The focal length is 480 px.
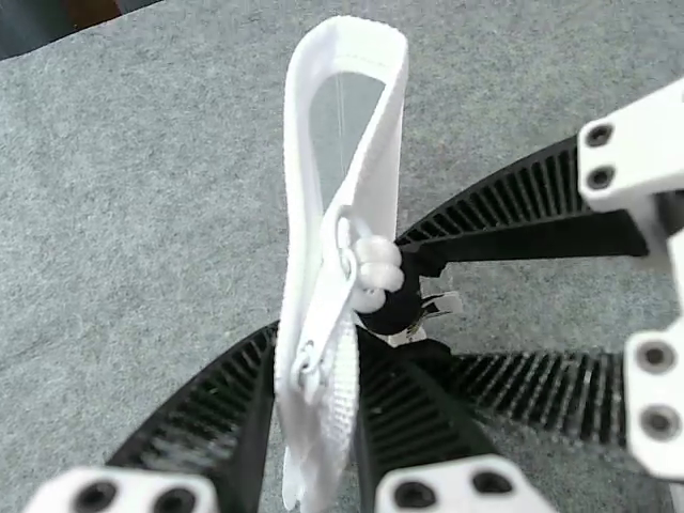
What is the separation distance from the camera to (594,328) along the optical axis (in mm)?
312

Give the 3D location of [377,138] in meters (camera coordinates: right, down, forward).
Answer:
(0.012, -0.029, 0.125)

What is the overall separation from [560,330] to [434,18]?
305mm

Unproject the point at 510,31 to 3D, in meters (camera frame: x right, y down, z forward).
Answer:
(0.161, -0.196, 0.438)

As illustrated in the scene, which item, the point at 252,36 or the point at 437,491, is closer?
the point at 437,491

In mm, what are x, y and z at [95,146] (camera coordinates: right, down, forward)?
(-197, -86, 407)

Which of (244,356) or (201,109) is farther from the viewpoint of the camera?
(201,109)

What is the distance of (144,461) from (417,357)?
71 millimetres

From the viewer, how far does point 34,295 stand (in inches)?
13.74

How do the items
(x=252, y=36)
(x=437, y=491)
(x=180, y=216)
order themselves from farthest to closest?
(x=252, y=36) → (x=180, y=216) → (x=437, y=491)

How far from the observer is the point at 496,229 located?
133 mm

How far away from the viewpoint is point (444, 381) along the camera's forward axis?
0.125 m

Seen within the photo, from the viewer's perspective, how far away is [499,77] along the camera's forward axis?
1.356 feet

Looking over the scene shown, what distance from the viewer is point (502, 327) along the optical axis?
0.316 meters

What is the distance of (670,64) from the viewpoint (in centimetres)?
40.8

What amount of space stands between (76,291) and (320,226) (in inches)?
11.63

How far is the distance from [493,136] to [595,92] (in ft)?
0.320

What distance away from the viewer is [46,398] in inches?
12.38

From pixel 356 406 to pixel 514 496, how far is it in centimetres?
3.6

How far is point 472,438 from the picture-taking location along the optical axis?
0.084m

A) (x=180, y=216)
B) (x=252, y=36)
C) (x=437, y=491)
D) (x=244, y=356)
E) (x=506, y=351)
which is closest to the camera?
(x=437, y=491)

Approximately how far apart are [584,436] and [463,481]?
0.124 feet

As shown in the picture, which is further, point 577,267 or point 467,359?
point 577,267
